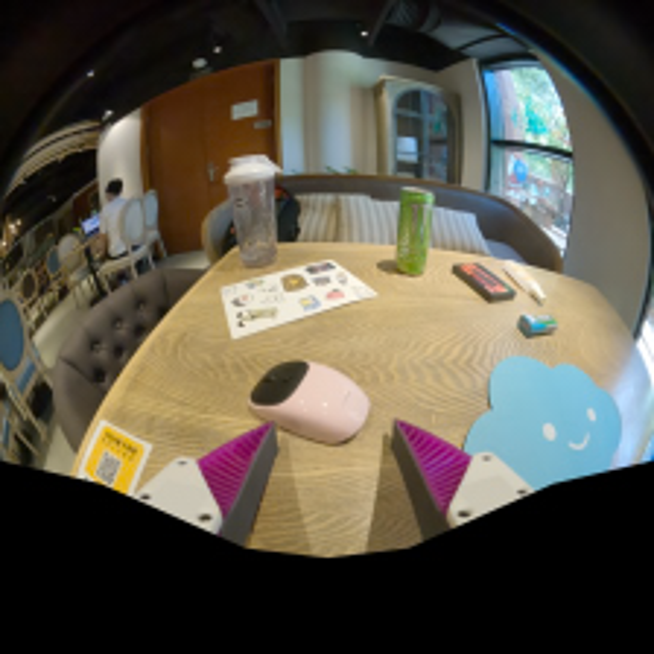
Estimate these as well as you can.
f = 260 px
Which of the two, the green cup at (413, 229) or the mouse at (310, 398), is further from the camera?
the green cup
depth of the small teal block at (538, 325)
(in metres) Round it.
0.28 metres
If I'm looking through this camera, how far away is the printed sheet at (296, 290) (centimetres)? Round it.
40 centimetres
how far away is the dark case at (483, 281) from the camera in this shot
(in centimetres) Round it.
38 centimetres
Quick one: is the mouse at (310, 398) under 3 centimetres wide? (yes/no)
no
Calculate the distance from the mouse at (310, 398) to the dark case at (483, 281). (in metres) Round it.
0.37 metres
